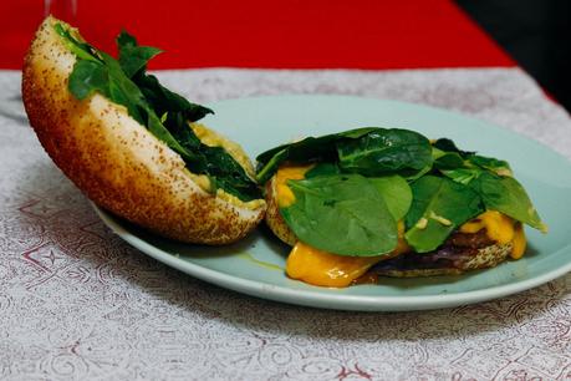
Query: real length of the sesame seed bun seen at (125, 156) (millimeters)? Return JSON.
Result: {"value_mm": 106}
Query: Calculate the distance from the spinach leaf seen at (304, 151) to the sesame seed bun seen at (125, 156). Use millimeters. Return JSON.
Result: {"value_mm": 92}
